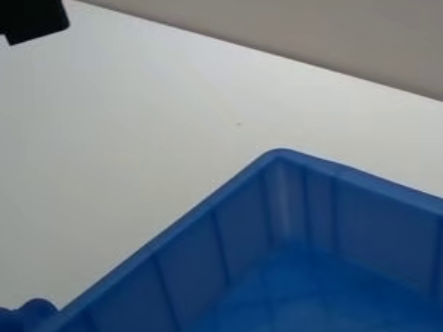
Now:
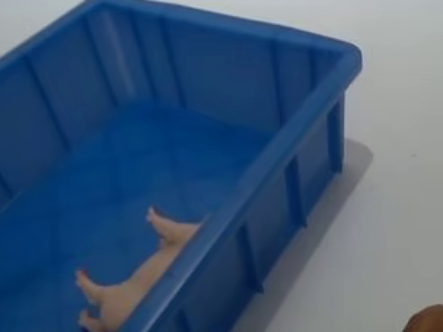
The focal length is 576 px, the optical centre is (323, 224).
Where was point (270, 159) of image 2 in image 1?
out of view
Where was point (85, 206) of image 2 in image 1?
out of view
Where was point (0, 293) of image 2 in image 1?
out of view
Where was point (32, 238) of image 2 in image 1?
out of view
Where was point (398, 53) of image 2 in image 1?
out of view
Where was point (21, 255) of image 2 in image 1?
out of view
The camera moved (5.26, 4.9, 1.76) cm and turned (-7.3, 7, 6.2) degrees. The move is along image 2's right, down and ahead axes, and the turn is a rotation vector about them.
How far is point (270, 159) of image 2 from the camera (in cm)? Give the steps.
In image 1: out of view, so can't triangulate
Estimated depth ≈ 24.6 cm
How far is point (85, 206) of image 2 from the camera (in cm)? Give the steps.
In image 1: out of view, so can't triangulate
Estimated depth ≈ 32.4 cm
